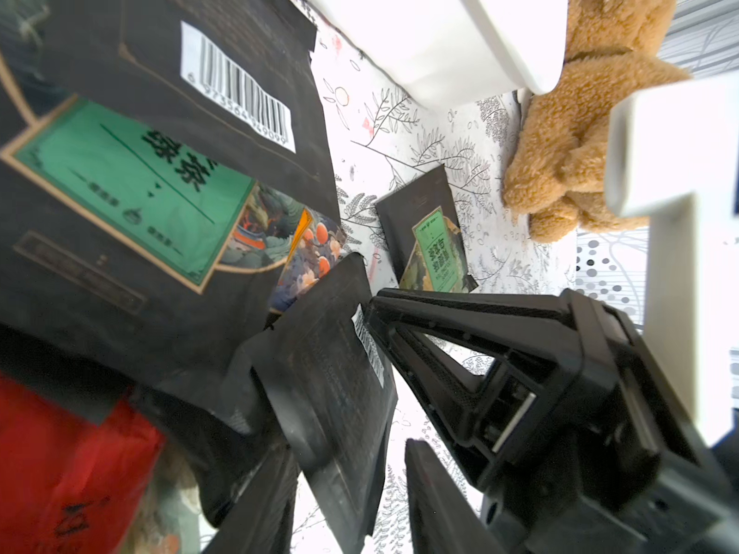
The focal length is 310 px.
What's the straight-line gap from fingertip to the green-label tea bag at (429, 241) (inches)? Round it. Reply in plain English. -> Looks like 5 inches.
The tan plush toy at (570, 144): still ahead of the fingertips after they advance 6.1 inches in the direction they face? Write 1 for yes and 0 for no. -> 1
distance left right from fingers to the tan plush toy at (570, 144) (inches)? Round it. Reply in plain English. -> 7 inches right, approximately.
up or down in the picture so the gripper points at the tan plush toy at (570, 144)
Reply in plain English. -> That's a move up.
